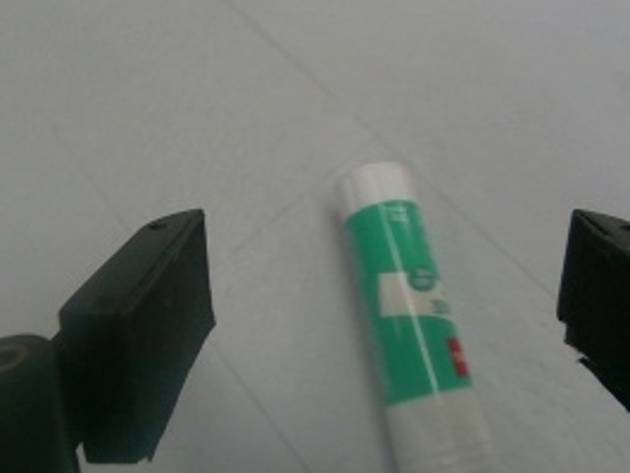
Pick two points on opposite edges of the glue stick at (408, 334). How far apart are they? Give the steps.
Physical span ≈ 2.2 cm
Endpoints: (376, 343), (452, 324)
Span in the image = √((452 − 376)² + (343 − 324)²) = 78 px
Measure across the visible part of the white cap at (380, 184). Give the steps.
Physical span ≈ 2.2 cm
Endpoints: (342, 194), (409, 178)
Span in the image = √((409 − 342)² + (194 − 178)²) = 69 px
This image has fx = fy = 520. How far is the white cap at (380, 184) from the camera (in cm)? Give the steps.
Depth = focal length × physical span / span in the image = 520 × 2.2 / 69 = 16.6 cm
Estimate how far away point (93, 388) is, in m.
0.067
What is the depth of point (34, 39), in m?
0.226
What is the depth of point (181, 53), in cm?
21.7
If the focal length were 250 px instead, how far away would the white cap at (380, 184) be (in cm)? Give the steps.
Depth = focal length × physical span / span in the image = 250 × 2.2 / 69 = 8.0 cm
